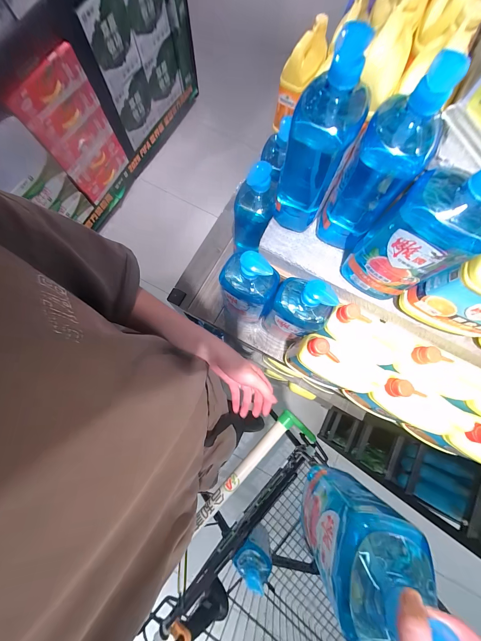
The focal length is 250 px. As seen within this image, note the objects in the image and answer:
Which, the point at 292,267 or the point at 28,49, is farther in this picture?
the point at 28,49

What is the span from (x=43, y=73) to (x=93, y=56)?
0.930ft

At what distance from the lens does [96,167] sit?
50.60 inches

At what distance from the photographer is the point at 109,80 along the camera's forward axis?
3.873ft

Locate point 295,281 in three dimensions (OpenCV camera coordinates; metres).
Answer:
(0.103, -0.072, 0.474)

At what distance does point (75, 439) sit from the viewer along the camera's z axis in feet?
0.66

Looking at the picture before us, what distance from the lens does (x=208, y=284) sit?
669 mm

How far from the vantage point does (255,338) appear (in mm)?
650

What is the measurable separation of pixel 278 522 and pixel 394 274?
0.98 m

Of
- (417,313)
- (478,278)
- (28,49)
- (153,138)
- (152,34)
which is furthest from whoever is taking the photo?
(153,138)

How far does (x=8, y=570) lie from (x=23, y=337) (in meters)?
0.14

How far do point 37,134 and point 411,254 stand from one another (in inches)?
56.95

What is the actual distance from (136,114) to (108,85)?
0.730 ft

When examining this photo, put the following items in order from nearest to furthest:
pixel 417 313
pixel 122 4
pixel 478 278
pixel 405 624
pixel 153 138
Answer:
pixel 405 624, pixel 478 278, pixel 417 313, pixel 122 4, pixel 153 138

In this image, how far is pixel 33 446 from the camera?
175 mm

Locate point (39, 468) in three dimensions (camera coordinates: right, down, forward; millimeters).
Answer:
(-136, 101, 172)

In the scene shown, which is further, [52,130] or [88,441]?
[52,130]

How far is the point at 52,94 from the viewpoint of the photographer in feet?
3.28

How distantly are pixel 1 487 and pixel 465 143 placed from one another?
538 millimetres

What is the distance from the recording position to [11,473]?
0.520 feet

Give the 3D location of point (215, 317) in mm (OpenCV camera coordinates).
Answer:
(-63, -7, 646)

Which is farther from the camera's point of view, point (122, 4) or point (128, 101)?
point (128, 101)

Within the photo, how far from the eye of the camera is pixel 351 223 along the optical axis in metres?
0.44
